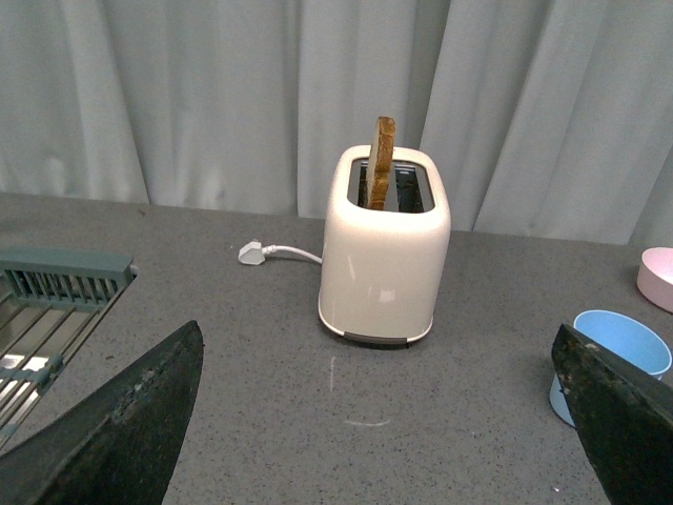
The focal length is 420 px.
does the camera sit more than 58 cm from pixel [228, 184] Yes.
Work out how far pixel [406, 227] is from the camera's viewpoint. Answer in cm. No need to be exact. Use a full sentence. Looking through the camera, pixel [406, 227] is about 40 cm away.
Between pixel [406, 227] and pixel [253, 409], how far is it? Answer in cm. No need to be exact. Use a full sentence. Pixel [253, 409] and pixel [406, 227] sit about 23 cm from each other.
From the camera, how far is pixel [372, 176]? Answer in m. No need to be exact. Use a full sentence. Pixel [372, 176] appears at a camera distance of 0.41 m.
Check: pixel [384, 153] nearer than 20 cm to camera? No.
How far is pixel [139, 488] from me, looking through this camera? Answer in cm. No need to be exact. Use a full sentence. Pixel [139, 488] has a depth from the camera of 7 cm.
